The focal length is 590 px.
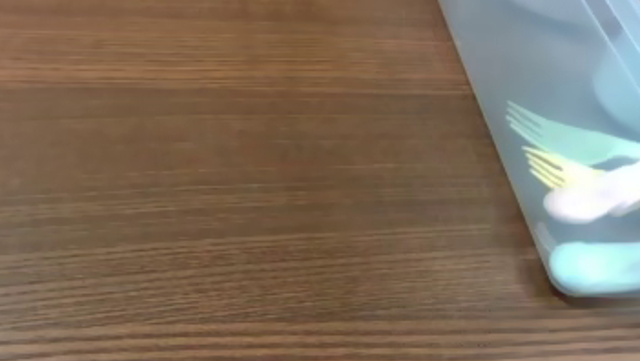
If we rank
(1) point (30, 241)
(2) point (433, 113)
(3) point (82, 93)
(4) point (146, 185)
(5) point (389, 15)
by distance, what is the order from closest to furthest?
(1) point (30, 241)
(4) point (146, 185)
(3) point (82, 93)
(2) point (433, 113)
(5) point (389, 15)

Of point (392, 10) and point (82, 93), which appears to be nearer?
point (82, 93)

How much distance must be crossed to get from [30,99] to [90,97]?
0.026 m

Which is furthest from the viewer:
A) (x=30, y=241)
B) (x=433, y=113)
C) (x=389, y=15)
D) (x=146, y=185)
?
(x=389, y=15)

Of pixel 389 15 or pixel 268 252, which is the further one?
pixel 389 15

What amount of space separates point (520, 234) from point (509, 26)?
0.094 meters

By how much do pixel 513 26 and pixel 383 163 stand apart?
0.083 meters

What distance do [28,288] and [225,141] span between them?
0.340 feet

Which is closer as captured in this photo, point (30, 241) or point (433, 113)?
point (30, 241)

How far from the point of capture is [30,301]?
196 millimetres

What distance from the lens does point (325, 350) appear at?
21.2 cm

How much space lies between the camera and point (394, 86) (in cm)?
30.8

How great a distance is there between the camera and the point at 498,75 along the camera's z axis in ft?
0.956

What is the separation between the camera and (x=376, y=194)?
0.863 ft

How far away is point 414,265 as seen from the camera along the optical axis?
24.5 centimetres

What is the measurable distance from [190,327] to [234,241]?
4.0 centimetres

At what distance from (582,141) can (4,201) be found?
0.220 metres

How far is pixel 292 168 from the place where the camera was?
261 mm

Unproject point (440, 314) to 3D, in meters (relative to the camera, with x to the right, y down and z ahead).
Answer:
(0.046, 0.053, 0.233)

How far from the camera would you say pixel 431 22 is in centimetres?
34.9

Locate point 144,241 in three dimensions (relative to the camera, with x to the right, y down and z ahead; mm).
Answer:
(-68, 23, 221)

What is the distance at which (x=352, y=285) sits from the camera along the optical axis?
0.760 feet

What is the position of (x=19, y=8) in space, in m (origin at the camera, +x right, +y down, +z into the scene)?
(-0.148, -0.085, 0.283)
